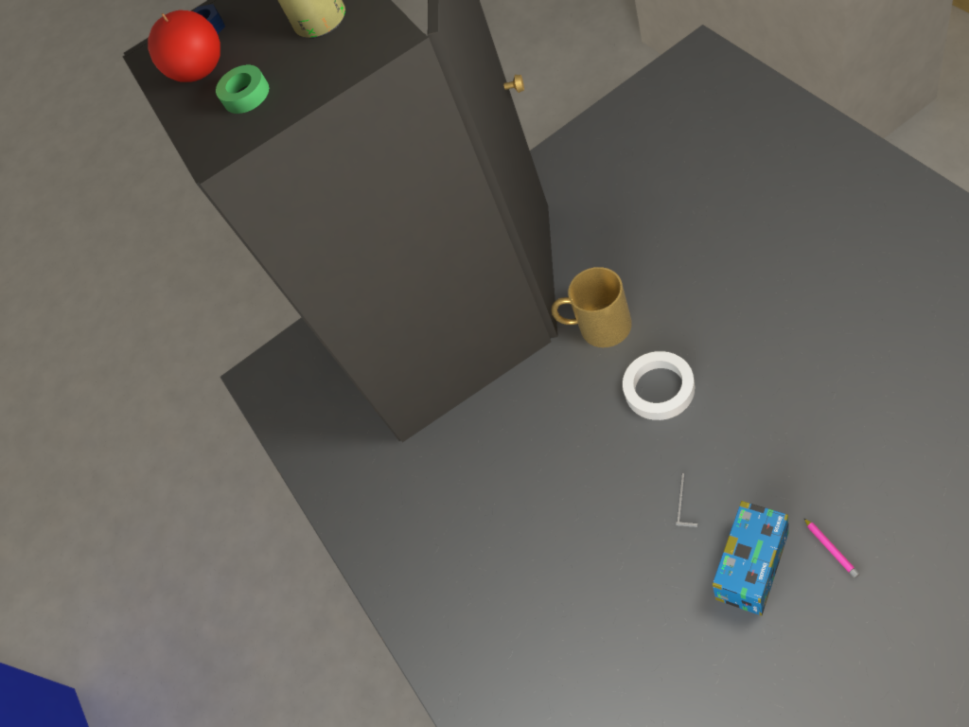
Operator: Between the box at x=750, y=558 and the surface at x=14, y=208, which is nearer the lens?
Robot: It's the box at x=750, y=558.
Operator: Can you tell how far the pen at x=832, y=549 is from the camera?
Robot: Roughly 1.29 meters from the viewpoint.
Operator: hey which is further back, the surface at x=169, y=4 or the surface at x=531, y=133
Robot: The surface at x=169, y=4 is the more distant one.
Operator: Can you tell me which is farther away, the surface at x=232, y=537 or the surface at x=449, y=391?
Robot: It would be the surface at x=232, y=537.
